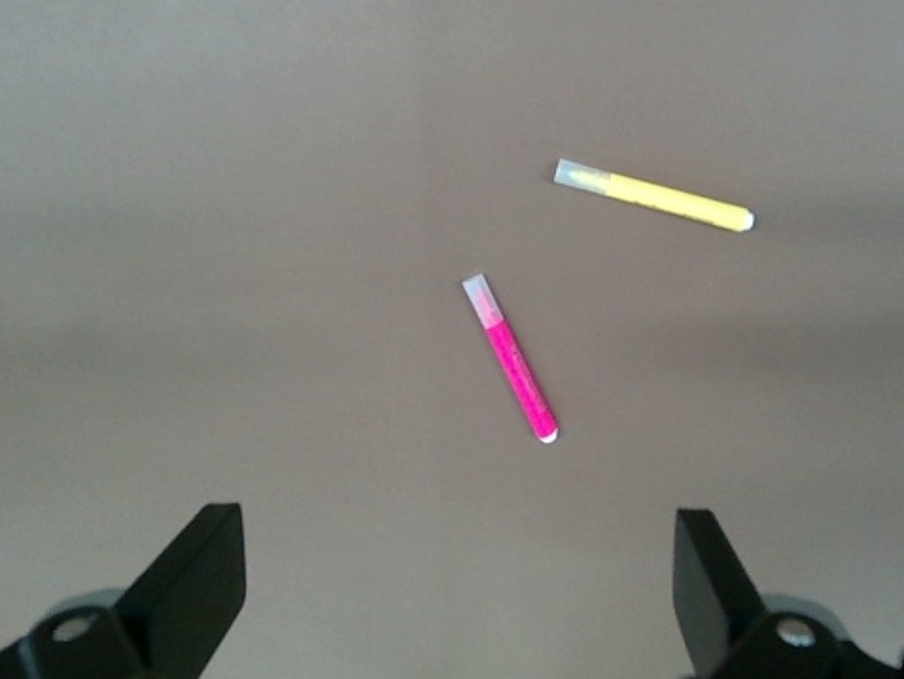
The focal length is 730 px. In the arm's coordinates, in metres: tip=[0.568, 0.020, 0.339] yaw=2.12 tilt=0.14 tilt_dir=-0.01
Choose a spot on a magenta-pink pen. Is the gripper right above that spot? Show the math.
Magenta-pink pen: at (479, 294)
Going straight down, the gripper lands at: (532, 230)
Gap right in the picture ≈ -0.037 m
Gap up in the picture ≈ -0.044 m
Picture right, in the arm's axes = (cos(yaw), sin(yaw)) = (cos(2.12), sin(2.12)) = (-0.522, 0.853)
Picture up, in the arm's axes = (-sin(yaw), cos(yaw)) = (-0.853, -0.522)
Move = gap right × picture right + gap up × picture up = -0.037 × (-0.522, 0.853) + (-0.044) × (-0.853, -0.522) = (0.057, -0.009) m
Target = tip + move = (0.568, 0.020) + (0.057, -0.009) = (0.625, 0.011) m
Length of the move = √(0.057² + (-0.009)²) = 0.058 m
Lined up (within 0.02 m)? 0.058 ≥ 0.02, so no
